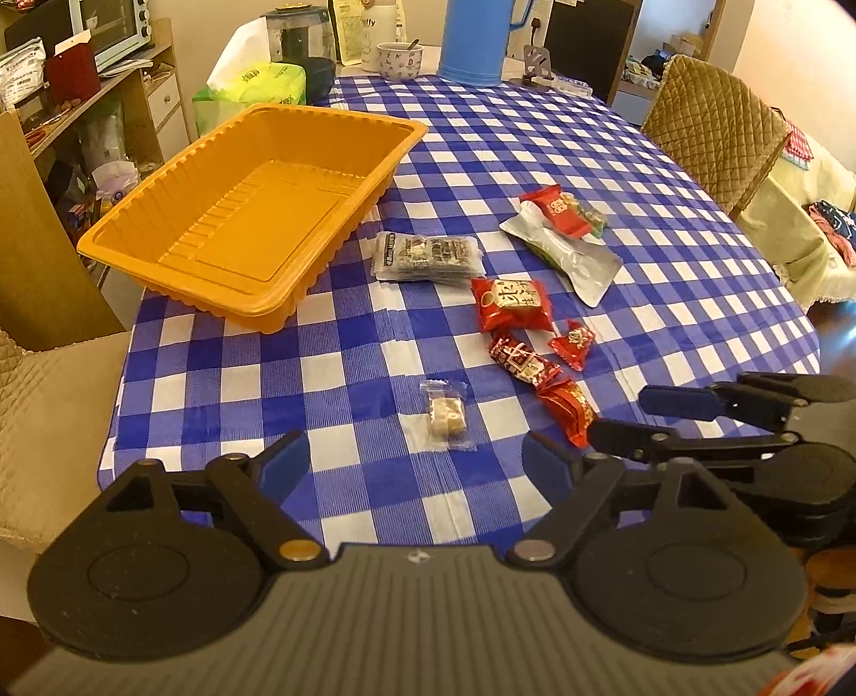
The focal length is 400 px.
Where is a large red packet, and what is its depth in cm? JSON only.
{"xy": [511, 304], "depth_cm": 26.9}
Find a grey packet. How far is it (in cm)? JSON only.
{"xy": [425, 257], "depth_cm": 30.0}
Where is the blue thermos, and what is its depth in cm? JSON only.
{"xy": [473, 38], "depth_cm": 58.3}
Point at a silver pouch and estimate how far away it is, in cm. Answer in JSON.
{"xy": [567, 257], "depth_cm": 32.3}
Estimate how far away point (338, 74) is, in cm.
63.9
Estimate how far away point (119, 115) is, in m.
0.783
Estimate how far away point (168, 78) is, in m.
0.936
